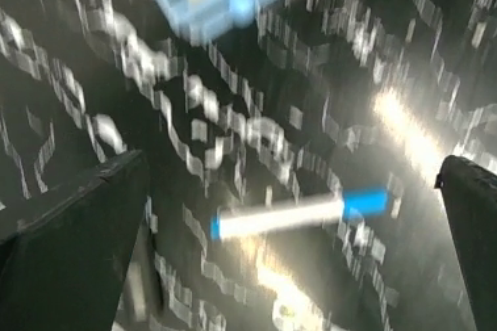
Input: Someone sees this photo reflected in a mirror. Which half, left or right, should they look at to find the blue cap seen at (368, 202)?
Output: Left
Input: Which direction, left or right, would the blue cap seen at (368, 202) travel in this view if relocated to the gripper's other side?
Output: Left
